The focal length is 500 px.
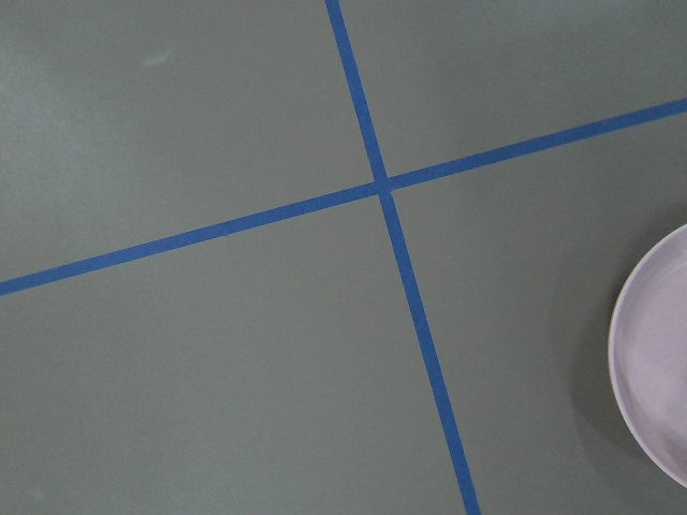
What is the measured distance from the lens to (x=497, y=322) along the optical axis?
36.1 centimetres

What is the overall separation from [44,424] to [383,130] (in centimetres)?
33.2

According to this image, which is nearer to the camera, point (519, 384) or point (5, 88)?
point (519, 384)

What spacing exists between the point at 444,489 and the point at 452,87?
294 millimetres

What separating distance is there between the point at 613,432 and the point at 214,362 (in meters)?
0.290

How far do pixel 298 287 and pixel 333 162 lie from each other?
0.316 feet

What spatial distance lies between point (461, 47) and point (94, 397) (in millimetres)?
377

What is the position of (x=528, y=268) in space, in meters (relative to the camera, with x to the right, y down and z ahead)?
(0.135, 0.007, 0.363)

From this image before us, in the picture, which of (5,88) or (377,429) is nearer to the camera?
(377,429)

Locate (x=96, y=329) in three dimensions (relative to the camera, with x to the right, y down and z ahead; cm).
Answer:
(-18.3, 5.2, 36.9)

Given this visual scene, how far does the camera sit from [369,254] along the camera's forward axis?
367 millimetres

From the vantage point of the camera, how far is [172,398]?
36.3cm

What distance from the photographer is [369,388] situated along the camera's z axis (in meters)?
0.360

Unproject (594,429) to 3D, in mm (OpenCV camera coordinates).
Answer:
(178, 121, 353)

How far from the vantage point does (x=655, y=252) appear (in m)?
0.333

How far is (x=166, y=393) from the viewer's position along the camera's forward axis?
1.193ft

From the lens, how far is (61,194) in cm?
37.7

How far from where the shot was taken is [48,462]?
36.2 cm

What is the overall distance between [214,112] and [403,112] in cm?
14.3

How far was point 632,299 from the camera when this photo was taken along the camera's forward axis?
1.125 feet
